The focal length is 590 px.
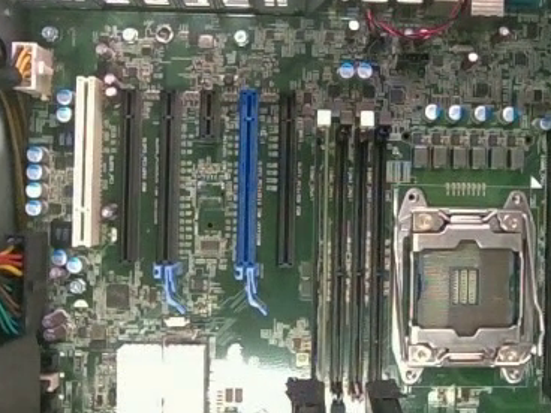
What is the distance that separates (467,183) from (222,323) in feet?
0.495

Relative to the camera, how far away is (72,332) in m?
0.320

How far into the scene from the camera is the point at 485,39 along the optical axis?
0.308 metres

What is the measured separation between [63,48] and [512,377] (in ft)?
0.976

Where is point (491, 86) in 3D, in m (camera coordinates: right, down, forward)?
(0.117, -0.065, 0.309)

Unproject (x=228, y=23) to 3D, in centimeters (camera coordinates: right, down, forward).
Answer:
(-2.5, -9.8, 31.3)

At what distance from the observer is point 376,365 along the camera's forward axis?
1.027 feet

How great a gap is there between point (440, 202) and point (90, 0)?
210 mm

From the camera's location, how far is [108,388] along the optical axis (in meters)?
0.320

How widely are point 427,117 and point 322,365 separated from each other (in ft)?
0.465

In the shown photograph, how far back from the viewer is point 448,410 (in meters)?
0.315

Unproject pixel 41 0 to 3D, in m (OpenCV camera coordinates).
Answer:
(-0.119, -0.105, 0.303)

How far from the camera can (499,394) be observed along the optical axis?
31.3 cm

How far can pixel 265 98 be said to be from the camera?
31.3 centimetres

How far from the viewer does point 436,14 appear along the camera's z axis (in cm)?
30.4

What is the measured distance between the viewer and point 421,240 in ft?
1.000

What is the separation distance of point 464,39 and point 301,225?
13.3 centimetres

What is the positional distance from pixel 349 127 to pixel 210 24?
93 millimetres
